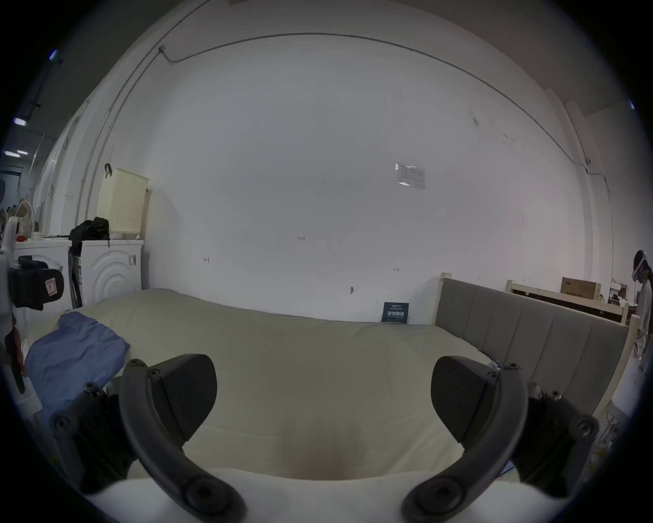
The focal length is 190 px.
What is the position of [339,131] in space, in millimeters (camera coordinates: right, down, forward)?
(85, -875, 1114)

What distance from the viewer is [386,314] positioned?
1.18 metres

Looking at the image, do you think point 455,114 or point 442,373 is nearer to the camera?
point 442,373

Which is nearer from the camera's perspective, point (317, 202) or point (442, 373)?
point (442, 373)

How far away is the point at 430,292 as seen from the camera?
1.18 metres

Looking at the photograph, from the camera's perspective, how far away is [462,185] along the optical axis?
3.790 ft

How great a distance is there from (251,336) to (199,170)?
47.21 inches

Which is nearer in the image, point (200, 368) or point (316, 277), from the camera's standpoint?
point (200, 368)

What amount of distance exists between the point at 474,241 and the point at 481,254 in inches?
5.07

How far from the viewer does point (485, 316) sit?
0.66 metres

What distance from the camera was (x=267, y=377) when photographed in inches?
19.55

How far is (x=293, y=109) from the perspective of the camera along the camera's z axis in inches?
42.95

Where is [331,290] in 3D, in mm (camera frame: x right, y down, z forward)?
(31, 176, 1167)

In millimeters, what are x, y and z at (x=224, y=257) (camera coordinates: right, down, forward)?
(-659, -30, 1139)

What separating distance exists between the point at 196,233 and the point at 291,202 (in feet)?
2.28

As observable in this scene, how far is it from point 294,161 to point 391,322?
1.20 meters

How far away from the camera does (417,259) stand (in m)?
1.17

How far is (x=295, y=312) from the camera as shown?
1164 millimetres

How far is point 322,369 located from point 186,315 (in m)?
0.75

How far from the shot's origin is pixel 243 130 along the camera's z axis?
3.578ft

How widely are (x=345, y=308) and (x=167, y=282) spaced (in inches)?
52.31
